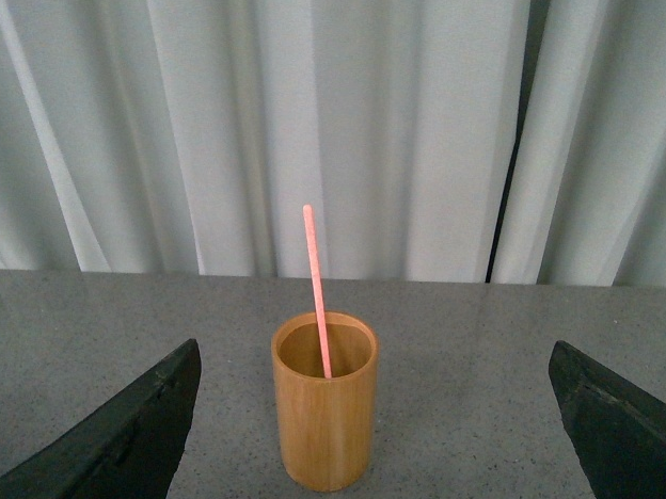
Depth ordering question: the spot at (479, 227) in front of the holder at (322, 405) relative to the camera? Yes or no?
no
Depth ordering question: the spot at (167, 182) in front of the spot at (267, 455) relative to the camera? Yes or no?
no
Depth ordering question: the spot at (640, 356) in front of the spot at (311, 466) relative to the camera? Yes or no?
no
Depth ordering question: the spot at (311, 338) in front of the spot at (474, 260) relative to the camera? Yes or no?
yes
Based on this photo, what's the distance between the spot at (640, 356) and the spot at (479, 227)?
24.4 cm
